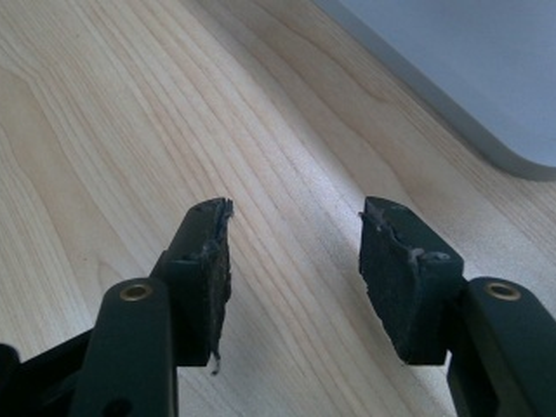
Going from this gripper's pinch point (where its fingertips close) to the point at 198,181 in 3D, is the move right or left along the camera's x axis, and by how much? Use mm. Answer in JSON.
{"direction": "left", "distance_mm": 37}

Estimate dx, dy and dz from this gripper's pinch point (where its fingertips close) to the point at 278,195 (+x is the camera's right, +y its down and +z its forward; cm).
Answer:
(-0.5, -1.1, 3.2)

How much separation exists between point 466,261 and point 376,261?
5.2 centimetres

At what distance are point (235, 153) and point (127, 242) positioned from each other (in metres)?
0.06

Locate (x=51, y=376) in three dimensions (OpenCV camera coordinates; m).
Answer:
(-0.039, 0.029, 0.062)

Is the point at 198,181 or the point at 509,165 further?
the point at 198,181

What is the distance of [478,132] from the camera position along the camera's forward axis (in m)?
0.13

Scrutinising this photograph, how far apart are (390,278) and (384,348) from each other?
5.0cm

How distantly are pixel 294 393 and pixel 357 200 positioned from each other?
7.0 centimetres

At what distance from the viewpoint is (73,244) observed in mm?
155

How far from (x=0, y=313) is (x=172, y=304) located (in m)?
0.13

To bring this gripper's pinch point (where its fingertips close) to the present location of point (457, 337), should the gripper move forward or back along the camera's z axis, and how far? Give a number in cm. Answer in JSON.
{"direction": "back", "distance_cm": 4.0}

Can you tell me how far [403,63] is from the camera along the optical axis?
0.14 m

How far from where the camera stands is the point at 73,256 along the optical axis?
0.504ft

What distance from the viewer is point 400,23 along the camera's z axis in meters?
0.14

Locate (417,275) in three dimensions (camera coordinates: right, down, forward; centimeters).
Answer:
(2.7, 1.3, 7.3)

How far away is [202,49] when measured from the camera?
0.17m

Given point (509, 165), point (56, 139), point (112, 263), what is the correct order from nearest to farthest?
point (509, 165) < point (112, 263) < point (56, 139)

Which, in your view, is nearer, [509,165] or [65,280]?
[509,165]

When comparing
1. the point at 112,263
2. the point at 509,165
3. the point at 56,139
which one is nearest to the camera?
the point at 509,165

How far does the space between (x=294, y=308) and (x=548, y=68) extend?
0.390 feet

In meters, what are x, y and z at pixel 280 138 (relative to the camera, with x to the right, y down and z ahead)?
(0.001, -0.028, 0.151)

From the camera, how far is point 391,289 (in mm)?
85

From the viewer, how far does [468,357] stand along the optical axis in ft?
0.23

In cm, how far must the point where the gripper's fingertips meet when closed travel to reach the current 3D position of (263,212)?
3.3

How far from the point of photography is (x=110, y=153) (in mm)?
164
